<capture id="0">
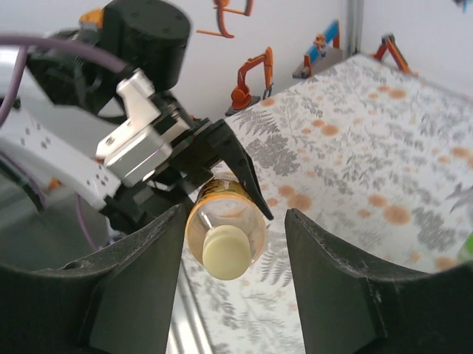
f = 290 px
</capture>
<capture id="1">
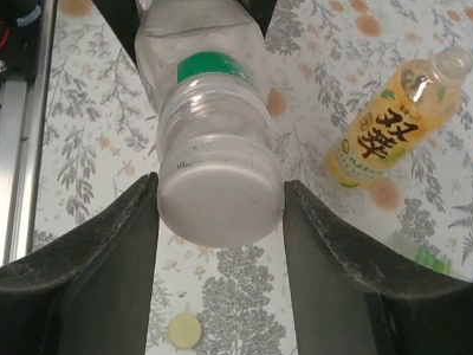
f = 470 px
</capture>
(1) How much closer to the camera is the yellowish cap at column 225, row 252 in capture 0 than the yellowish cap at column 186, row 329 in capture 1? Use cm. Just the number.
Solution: 24.7
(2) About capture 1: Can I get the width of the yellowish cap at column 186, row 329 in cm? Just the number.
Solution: 3.0
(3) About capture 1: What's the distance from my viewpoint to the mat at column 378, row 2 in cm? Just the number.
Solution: 70.6
